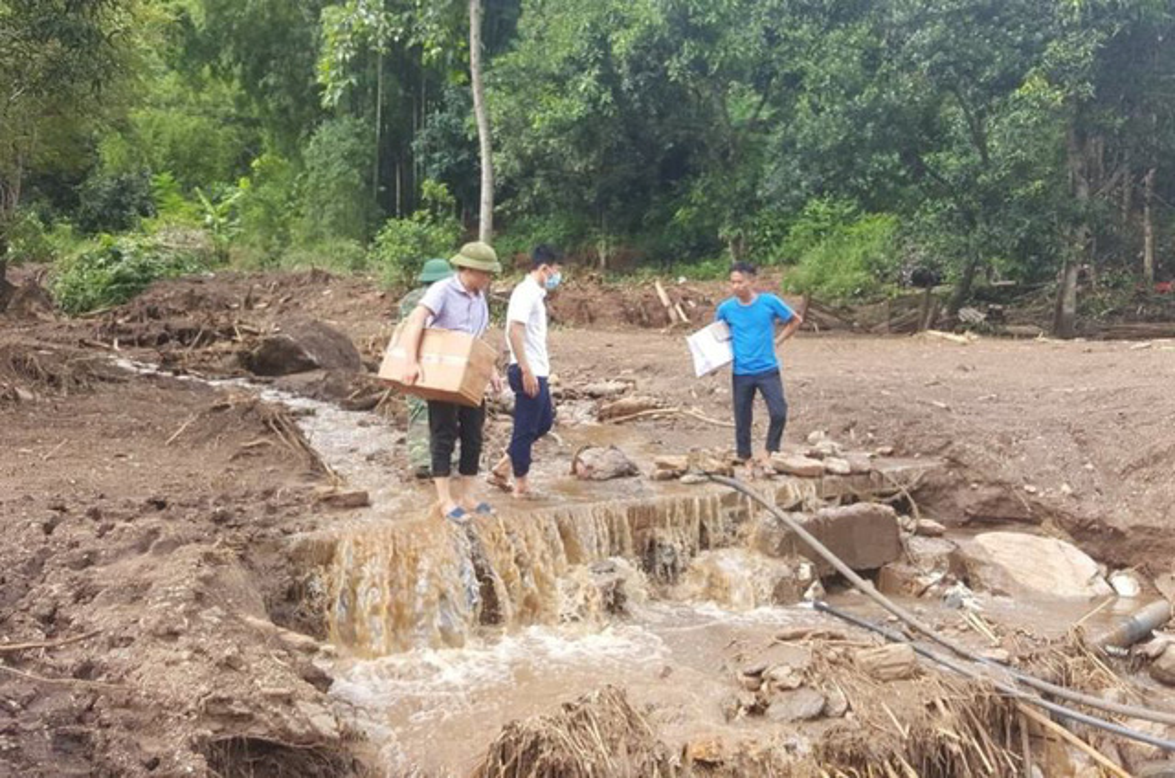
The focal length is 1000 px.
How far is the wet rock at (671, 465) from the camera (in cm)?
845.3
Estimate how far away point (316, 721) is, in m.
4.578
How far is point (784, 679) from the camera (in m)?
5.355
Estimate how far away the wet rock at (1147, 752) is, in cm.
544.9
